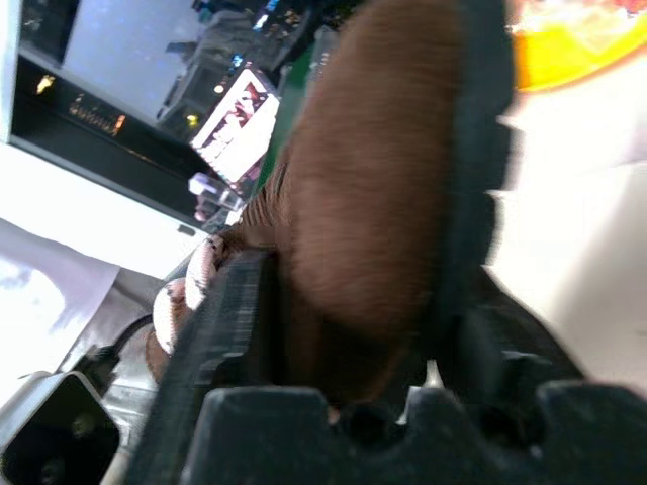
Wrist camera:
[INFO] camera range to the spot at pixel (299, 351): 76 mm
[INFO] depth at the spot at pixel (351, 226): 68 mm
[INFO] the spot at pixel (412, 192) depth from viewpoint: 67 mm
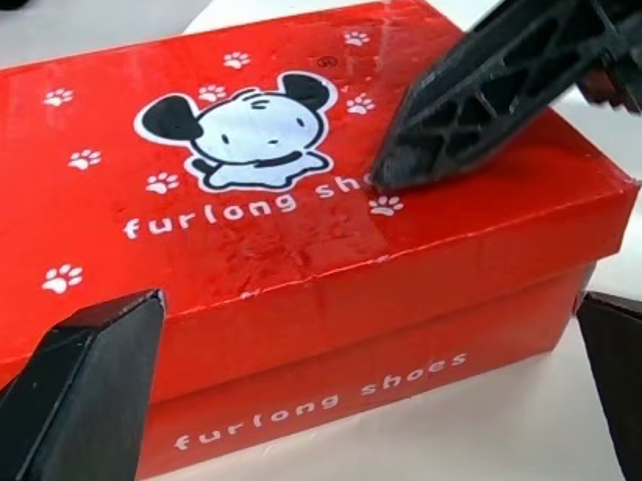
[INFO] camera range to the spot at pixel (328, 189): 182 mm
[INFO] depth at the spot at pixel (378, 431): 204 mm
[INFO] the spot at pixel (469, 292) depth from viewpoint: 178 mm
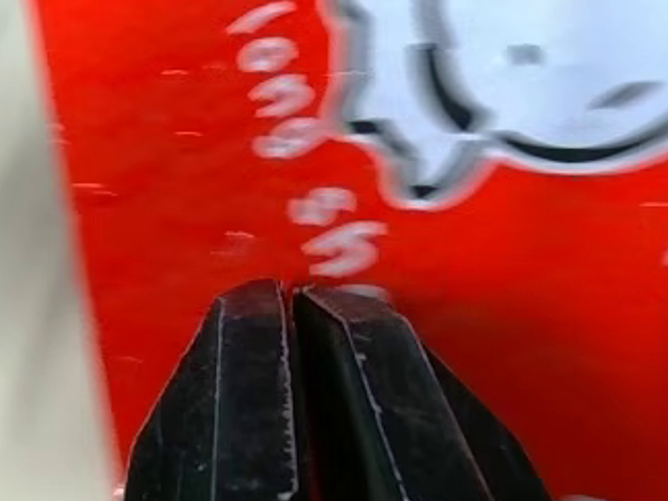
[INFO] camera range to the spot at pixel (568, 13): 117 mm
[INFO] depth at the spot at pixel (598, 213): 106 mm
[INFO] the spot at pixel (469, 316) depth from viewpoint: 108 mm
